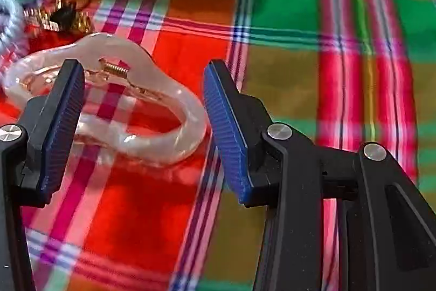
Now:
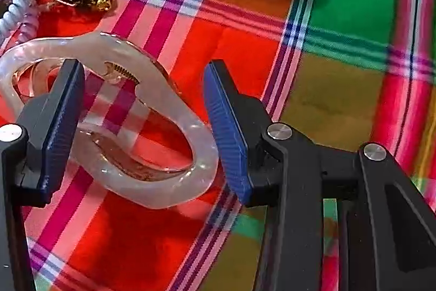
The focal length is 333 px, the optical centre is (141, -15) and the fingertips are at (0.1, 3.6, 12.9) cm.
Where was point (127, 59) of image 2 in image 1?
[120, 49]
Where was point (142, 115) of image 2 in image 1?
[128, 108]
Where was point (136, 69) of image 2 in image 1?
[128, 56]
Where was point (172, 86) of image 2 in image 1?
[159, 66]
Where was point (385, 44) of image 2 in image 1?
[316, 32]
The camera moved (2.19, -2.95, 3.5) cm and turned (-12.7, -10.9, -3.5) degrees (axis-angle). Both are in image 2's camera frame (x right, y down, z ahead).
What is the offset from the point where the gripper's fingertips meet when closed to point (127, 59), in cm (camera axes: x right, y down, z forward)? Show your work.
In image 1: (120, 49)
Lens distortion: small
With the camera's turn undone = (120, 49) rotated by (12.7, 10.9, 3.5) degrees = (182, -25)
Disparity in y = -25 − 59 = -84 px
Pixels from centre = -25 − (-15) = -10 px
Depth = (focal length × move down − pixels from centre × move ahead) / disparity = (333 × (-2.95) − (-10) × 3.5) / (-84) = (-982.35 − (-35)) / (-84) = -947.35 / (-84) = 11.3 cm
Right of the camera = (x − centre x) × depth / focal length = (127 − 141) × 11.3 / 333 = -0.5 cm
Down from the camera = (y − centre y) × depth / focal length = (59 − (-15)) × 11.3 / 333 = 2.5 cm
From the fingertips = (right, down, depth) − fingertips = (-0.5, 2.5, 11.3) − (0.1, 3.6, 12.9) = (-0.6, -1.1, -1.6) cm
If I closed now, would that point be between the fingertips? maybe
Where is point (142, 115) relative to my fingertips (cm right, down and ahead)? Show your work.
In image 1: (128, 108)
Lens distortion: small
With the camera's turn undone = (128, 108) rotated by (12.7, 10.9, 3.5) degrees = (186, 31)
Disparity in y = 31 − 115 = -84 px
Pixels from centre = 31 − (-15) = 46 px
Depth = (focal length × move down − pixels from centre × move ahead) / disparity = (333 × (-2.95) − 46 × 3.5) / (-84) = (-982.35 − 161) / (-84) = -1143.35 / (-84) = 13.6 cm
Right of the camera ≈ 0.0 cm
Down from the camera ≈ 5.6 cm
From the fingertips = (right, down, depth) − fingertips = (0.0, 5.6, 13.6) − (0.1, 3.6, 12.9) = (-0.1, 2.0, 0.7) cm
If I closed now, would that point be between the fingertips? no
